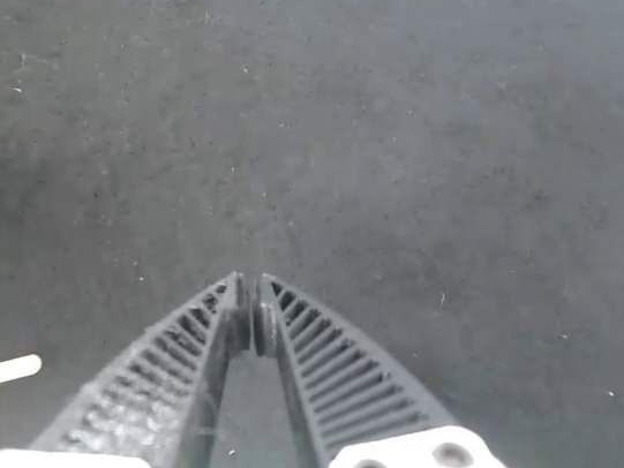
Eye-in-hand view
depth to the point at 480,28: 20.4 cm
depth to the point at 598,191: 18.2 cm
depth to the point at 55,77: 20.1 cm
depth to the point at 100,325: 16.9 cm
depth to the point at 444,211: 18.0 cm
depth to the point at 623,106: 19.3 cm
